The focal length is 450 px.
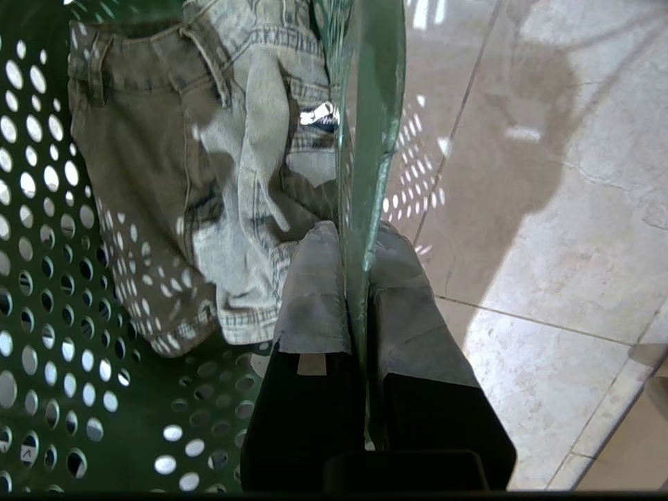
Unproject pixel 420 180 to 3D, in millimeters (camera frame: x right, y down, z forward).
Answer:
(102, -85, 543)

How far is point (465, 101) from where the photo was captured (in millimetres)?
512

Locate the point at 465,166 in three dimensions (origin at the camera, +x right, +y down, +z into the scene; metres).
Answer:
(0.156, -0.101, 0.541)

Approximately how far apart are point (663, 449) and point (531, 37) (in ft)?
1.813

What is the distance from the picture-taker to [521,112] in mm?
521

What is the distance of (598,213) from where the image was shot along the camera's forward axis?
0.565 metres

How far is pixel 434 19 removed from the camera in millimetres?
475

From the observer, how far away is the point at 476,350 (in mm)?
639

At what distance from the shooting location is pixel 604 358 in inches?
25.24

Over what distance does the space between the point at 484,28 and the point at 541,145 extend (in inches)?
5.88

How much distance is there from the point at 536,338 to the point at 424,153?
31.3 centimetres

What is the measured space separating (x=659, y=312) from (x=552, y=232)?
196mm

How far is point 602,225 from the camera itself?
570mm

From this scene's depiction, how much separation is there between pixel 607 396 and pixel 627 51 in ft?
1.536

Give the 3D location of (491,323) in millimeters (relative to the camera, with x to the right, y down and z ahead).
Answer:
(215, 100, 624)

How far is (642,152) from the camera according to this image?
53.6 centimetres

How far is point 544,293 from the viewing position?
0.607m

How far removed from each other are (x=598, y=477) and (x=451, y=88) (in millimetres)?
629
